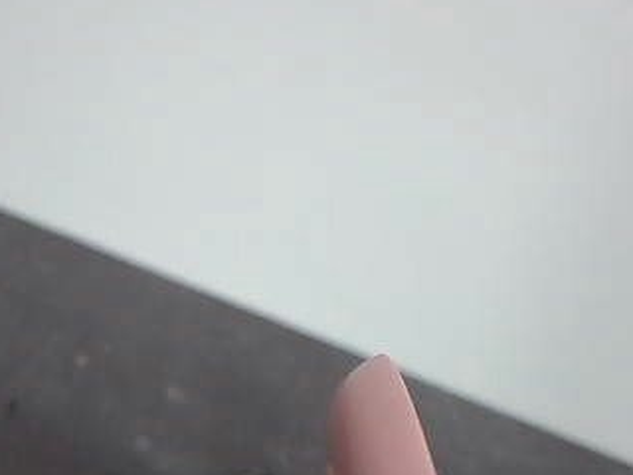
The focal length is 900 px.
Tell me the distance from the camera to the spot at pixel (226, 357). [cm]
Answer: About 67.3 cm
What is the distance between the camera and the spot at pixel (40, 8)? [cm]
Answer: About 66.1 cm
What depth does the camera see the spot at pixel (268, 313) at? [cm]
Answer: About 77.3 cm
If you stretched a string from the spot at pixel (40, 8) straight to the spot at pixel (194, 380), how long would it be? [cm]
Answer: About 29.7 cm
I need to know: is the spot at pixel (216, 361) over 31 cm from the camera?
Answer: Yes
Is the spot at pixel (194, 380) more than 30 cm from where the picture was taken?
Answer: Yes
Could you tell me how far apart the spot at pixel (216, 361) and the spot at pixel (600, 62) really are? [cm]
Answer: About 36.5 cm
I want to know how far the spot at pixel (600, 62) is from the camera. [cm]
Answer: About 70.5 cm
